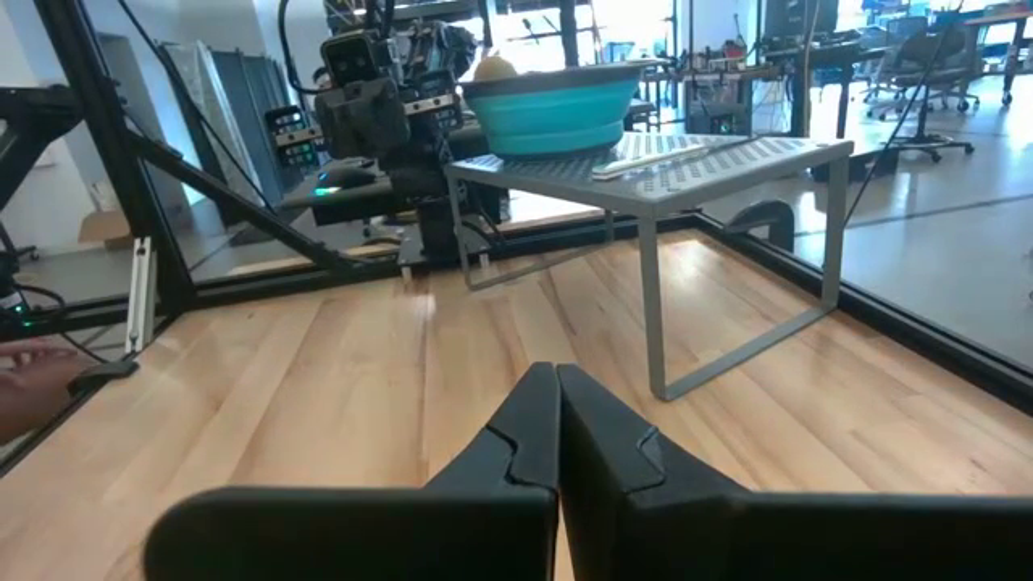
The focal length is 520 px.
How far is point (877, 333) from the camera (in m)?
0.437
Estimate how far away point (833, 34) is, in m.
4.220
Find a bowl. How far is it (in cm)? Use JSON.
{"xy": [551, 113], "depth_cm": 46.9}
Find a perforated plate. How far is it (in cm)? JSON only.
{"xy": [672, 186], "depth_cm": 35.6}
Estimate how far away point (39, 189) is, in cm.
475.6
